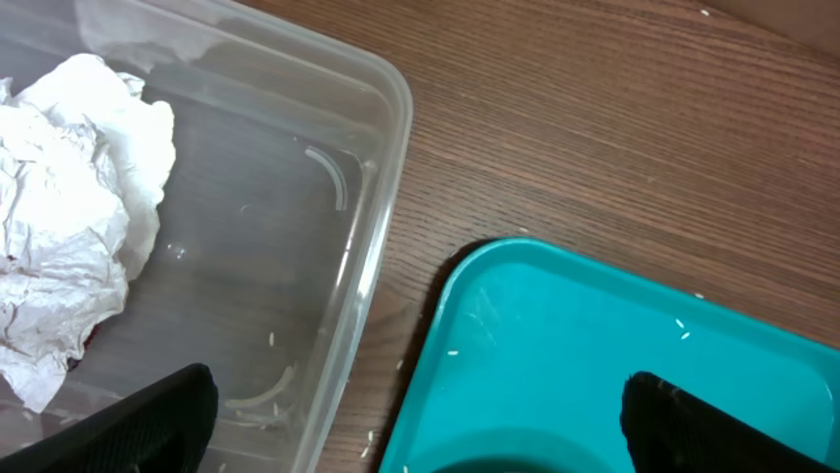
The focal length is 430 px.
Input: How does the arm need to move the fingertips, in the gripper frame, to reach the tissue near x=85, y=138? No need to be exact.
Output: Left 14 cm, up 3 cm, forward 11 cm
Input: Tell me the distance from the camera to the teal tray near x=553, y=323. No need to be exact.
Output: 26 cm
Input: how much do we shift the wrist sideways to center the fingers on the teal tray near x=553, y=323
No need to be exact.
Output: Right 8 cm
